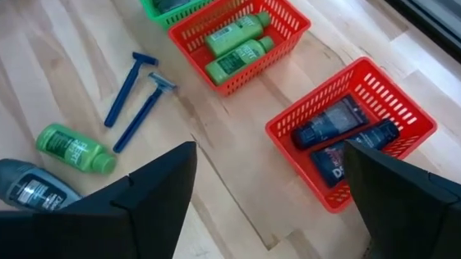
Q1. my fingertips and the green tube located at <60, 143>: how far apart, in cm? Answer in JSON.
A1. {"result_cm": 32.2}

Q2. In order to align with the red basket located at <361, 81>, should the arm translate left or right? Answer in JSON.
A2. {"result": "right"}

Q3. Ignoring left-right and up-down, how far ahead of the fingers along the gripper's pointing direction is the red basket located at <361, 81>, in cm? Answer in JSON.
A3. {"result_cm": 23.2}

